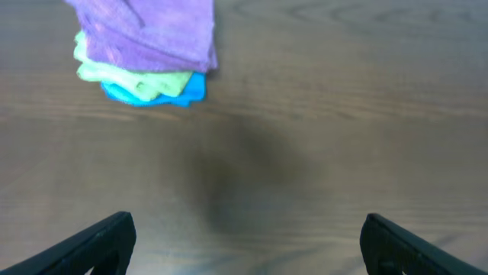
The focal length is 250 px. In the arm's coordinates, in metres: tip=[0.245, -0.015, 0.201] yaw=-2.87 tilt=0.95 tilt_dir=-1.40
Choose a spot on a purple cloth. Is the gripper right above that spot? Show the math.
Purple cloth: pixel (149, 35)
Where the gripper would land: (219, 254)
Gap right in the picture ≈ -0.097 m
Gap up in the picture ≈ 0.222 m
Picture right, in the arm's axes = (cos(yaw), sin(yaw)) = (cos(-2.87), sin(-2.87)) = (-0.963, -0.268)
Picture up, in the arm's axes = (-sin(yaw), cos(yaw)) = (0.268, -0.963)
Move = gap right * picture right + gap up * picture up = -0.097 * (-0.963, -0.268) + 0.222 * (0.268, -0.963) = (0.153, -0.188) m
New position = tip + move = (0.245, -0.015) + (0.153, -0.188) = (0.398, -0.203) m
Length of the move = sqrt(0.153^2 + (-0.188)^2) = 0.242 m
Lined up (within 0.02 m)? 0.242 >= 0.02, so no
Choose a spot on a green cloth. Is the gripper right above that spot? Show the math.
Green cloth: pixel (146, 84)
Where the gripper would land: (219, 254)
Gap right in the picture ≈ -0.106 m
Gap up in the picture ≈ 0.194 m
Picture right, in the arm's axes = (cos(yaw), sin(yaw)) = (cos(-2.87), sin(-2.87)) = (-0.963, -0.268)
Picture up, in the arm's axes = (-sin(yaw), cos(yaw)) = (0.268, -0.963)
Move = gap right * picture right + gap up * picture up = -0.106 * (-0.963, -0.268) + 0.194 * (0.268, -0.963) = (0.154, -0.158) m
New position = tip + move = (0.245, -0.015) + (0.154, -0.158) = (0.399, -0.173) m
Length of the move = sqrt(0.154^2 + (-0.158)^2) = 0.221 m
Lined up (within 0.02 m)? 0.221 >= 0.02, so no
